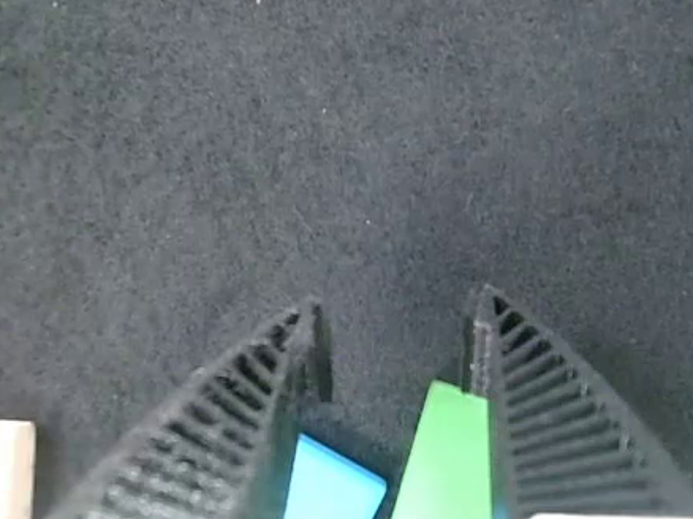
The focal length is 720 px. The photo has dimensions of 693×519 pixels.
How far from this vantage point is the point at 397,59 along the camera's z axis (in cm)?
16.4

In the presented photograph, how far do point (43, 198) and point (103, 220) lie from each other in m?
0.015

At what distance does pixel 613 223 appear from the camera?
15.4 centimetres

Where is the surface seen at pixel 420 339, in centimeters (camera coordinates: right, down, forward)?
(1.6, 1.7, 15.7)

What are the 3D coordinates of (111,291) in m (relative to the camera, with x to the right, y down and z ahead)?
(-0.053, 0.007, 0.166)

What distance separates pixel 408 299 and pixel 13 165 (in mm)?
97

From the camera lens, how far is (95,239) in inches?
6.59

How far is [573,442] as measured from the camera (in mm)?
95

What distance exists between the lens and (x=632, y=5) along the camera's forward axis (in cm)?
15.8

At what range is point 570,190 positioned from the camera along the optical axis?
0.156 metres

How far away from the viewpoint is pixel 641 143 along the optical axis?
15.5 centimetres

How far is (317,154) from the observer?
0.164 meters

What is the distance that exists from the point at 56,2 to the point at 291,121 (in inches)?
2.55

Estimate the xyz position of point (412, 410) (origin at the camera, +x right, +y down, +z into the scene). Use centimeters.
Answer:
(1.4, 3.2, 15.6)

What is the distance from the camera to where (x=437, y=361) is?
15.6 centimetres

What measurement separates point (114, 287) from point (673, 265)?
0.405ft

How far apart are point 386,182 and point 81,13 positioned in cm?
8.4
